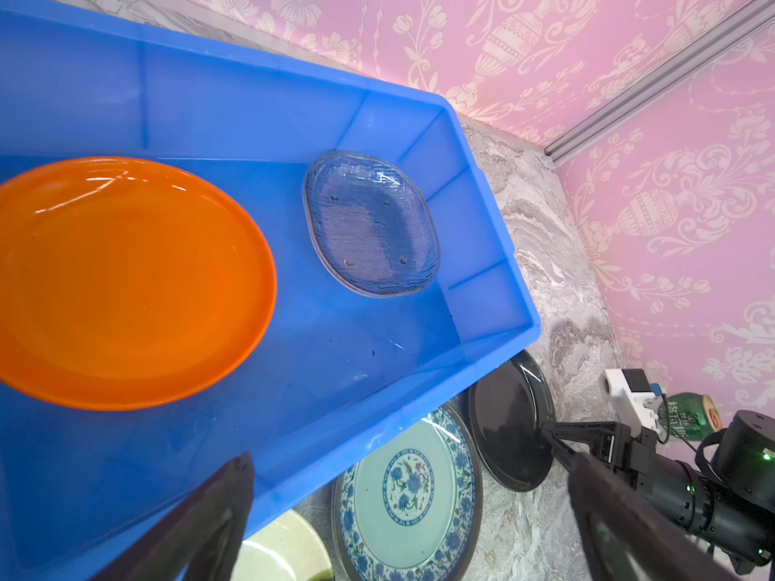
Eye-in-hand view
Query: Tell me whether the orange plate at [112, 269] is left or right of the end effector. Tell me briefly.
Result: Confirmed: left.
Query: Is the blue bin at [70, 81] further left than the gripper is? (yes/no)
Result: Yes
Query: how far forward along the approach axis is the orange plate at [112, 269] relative to the finger tips
A rough figure will do. Tell me briefly.
Result: Roughly 5in.
Query: In the picture from the camera on the wrist, what's the up/down difference between the blue bin at [70, 81] and the gripper's direction line? A rough figure will do. Answer in a sentence.
Result: Go 4in up.
